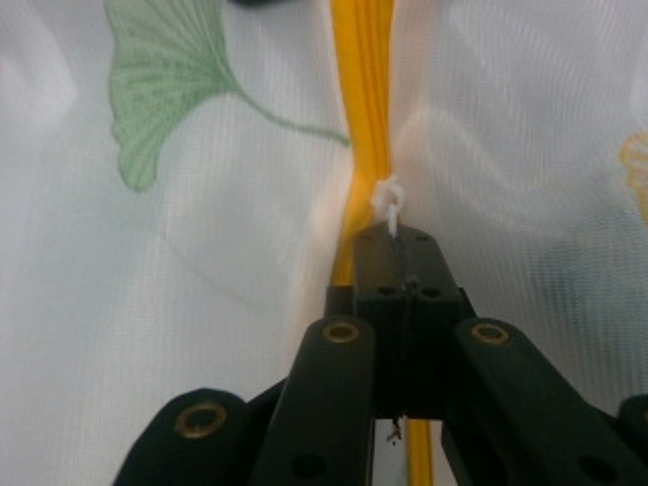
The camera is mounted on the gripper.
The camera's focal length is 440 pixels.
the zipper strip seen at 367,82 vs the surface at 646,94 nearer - The zipper strip seen at 367,82
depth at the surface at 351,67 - 10.2 centimetres
